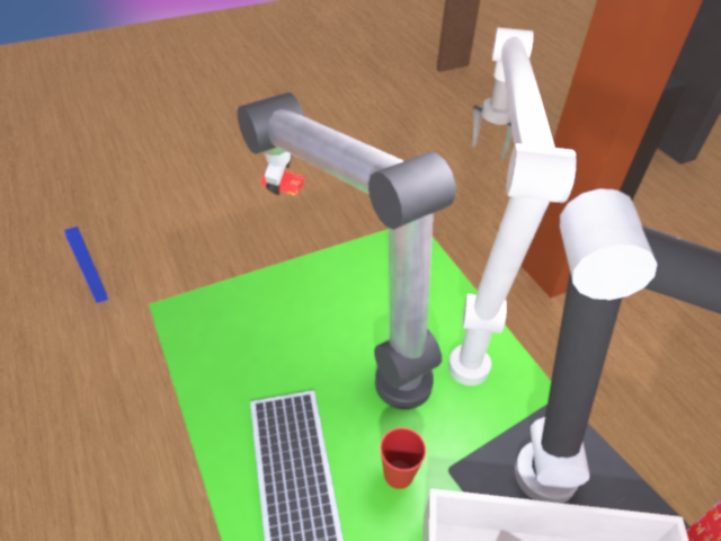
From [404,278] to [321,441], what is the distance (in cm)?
37.5

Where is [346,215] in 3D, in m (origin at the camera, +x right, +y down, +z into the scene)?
(-0.070, -0.273, 2.935)

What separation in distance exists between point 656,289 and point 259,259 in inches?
86.52

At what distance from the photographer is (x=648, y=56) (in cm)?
178.0

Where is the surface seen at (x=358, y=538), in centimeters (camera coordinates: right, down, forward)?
(-0.3, 46.3, 101.5)

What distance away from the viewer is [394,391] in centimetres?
117.9

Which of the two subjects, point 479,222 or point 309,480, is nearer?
point 309,480

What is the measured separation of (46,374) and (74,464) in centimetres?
42.6

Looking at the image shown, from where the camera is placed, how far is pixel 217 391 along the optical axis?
1.208 metres

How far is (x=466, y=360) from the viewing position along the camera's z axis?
120.3cm

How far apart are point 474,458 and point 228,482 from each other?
0.465 metres

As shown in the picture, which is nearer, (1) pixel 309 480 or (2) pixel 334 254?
(1) pixel 309 480

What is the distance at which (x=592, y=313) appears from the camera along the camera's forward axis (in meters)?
0.714

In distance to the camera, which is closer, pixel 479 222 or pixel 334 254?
pixel 334 254

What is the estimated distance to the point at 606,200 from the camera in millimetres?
662

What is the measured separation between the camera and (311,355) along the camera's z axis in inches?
50.25

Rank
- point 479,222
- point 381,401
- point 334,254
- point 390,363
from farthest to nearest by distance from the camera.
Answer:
point 479,222 → point 334,254 → point 381,401 → point 390,363

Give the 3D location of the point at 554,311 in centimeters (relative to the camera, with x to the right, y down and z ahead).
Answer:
(84.1, 17.8, 253.9)

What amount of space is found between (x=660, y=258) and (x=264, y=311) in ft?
2.991

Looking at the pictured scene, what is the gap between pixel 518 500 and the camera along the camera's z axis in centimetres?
94.5

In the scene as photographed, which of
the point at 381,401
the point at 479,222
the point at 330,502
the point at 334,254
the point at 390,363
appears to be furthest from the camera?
the point at 479,222

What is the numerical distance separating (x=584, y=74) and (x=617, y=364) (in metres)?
1.134

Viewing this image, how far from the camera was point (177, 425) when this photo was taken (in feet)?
6.952
